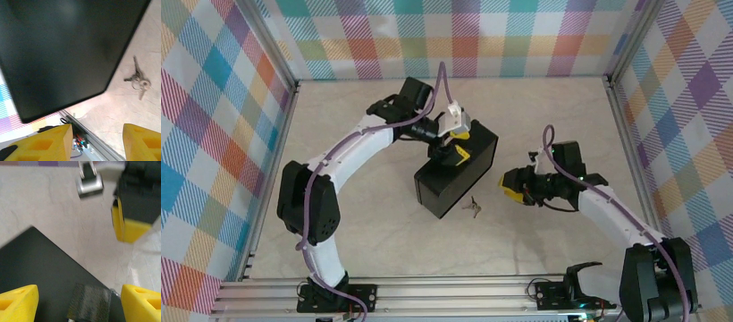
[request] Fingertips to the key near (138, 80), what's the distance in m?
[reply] Looks like 0.141 m.
